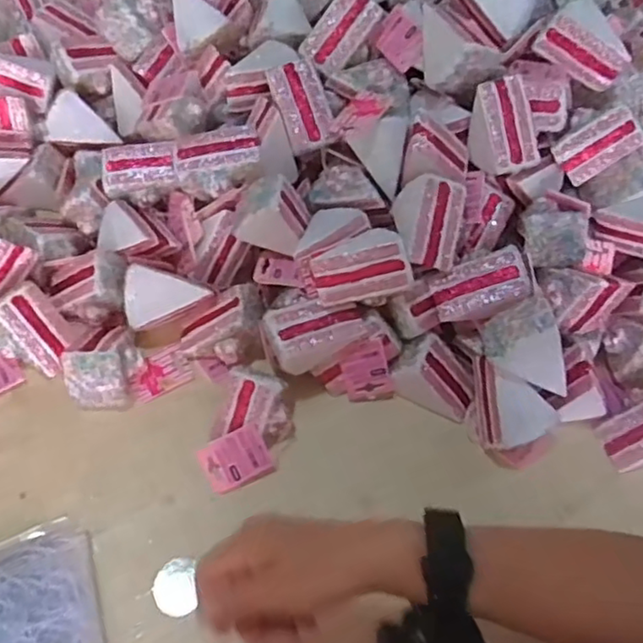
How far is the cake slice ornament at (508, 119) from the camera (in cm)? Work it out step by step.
Edge pixels: (504, 76), (504, 175)
Actual span ≈ 10.3 cm
Span in the image = 175 - 76 = 99 px
Focal length ≈ 640 px
Distance from the camera = focal length * actual span / span in the image = 640 * 10.3 / 99 = 66.6 cm
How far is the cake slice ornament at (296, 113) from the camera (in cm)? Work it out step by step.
Edge pixels: (286, 63), (319, 149)
Actual span ≈ 9.8 cm
Span in the image = sqrt((319 - 286)^2 + (149 - 63)^2) = 92 px
Distance from the camera = focal length * actual span / span in the image = 640 * 9.8 / 92 = 68.2 cm
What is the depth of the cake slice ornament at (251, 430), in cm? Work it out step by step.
Edge pixels: (270, 375), (222, 493)
Actual span ≈ 12.1 cm
Span in the image = sqrt((270 - 222)^2 + (493 - 375)^2) = 127 px
Distance from the camera = focal length * actual span / span in the image = 640 * 12.1 / 127 = 61.0 cm
